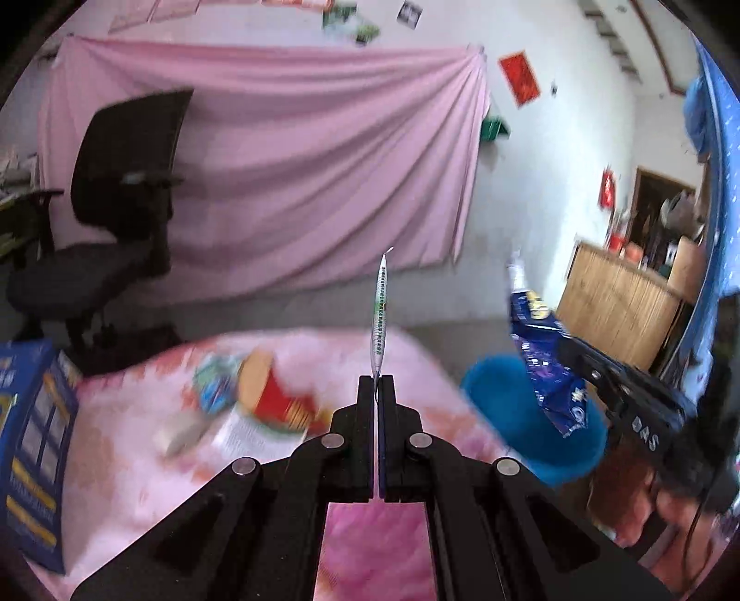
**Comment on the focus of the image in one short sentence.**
The central gripper is fairly sharp, while the items on the pink surface and the gripper on the right look blurry.

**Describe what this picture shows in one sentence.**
A black two-fingered gripper holds a thin, light-colored packet upright above a pink patterned surface in a room, while a second gripper on the right holds a shiny blue packet.

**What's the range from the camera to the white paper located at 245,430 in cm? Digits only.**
21.2

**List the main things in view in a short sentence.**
In view are black grippers, a thin light-colored packet, a shiny blue packet, a black office chair, a pink hanging cloth, a blue basin, a blue box, a wooden cabinet and assorted items on a pink patterned surface.

